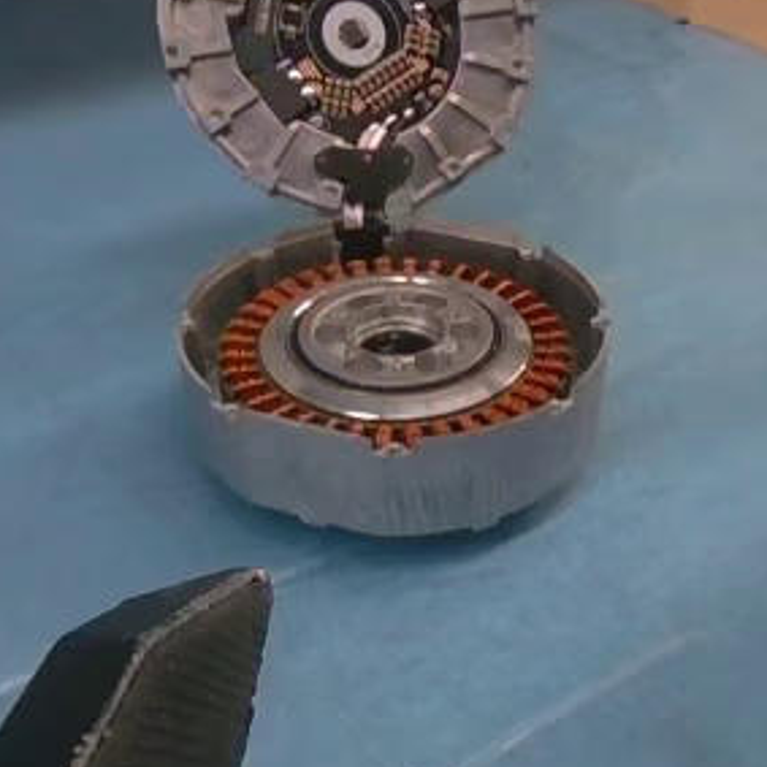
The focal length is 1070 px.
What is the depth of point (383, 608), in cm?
21.0
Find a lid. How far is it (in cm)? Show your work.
Position in the image: (345, 1)
Edge pixels: (161, 31), (532, 31)
Apparent size = 532 - 161 = 371 px
Actual size ~ 9.1 cm
Distance = focal length * actual size / apparent size = 1070 * 9.1 / 371 = 26.2 cm
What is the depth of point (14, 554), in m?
0.217
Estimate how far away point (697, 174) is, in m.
0.375
